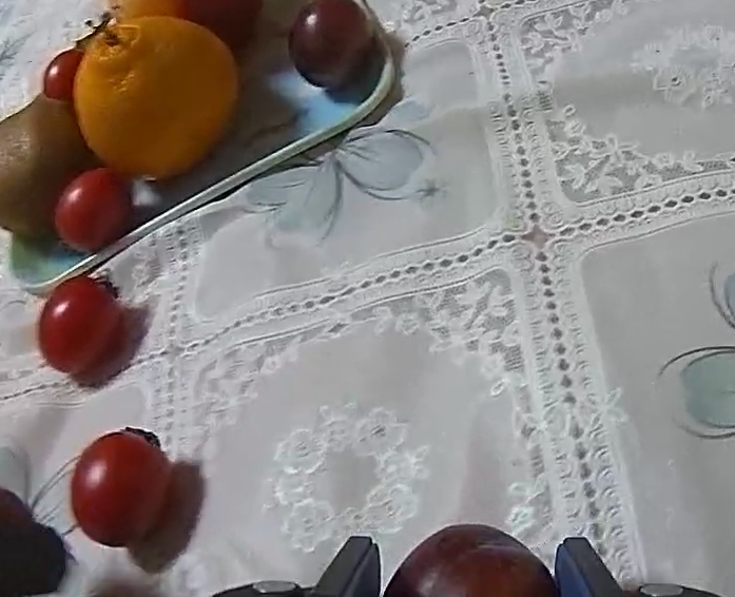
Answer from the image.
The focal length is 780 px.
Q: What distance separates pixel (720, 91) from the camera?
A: Approximately 24.1 centimeters
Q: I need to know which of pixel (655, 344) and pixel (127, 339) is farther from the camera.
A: Pixel (127, 339)
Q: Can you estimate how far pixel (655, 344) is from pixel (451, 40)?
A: Approximately 16.5 centimeters
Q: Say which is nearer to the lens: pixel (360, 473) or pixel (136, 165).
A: Pixel (360, 473)
